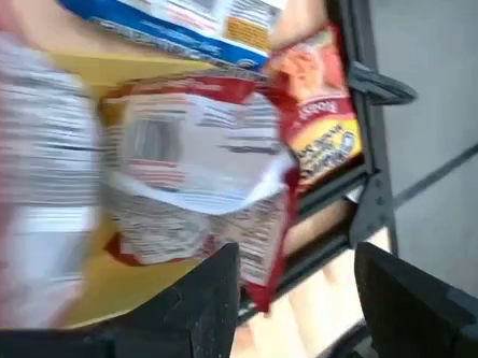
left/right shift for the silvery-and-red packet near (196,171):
0.04 m left.
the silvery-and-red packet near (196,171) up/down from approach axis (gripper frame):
0.01 m up.
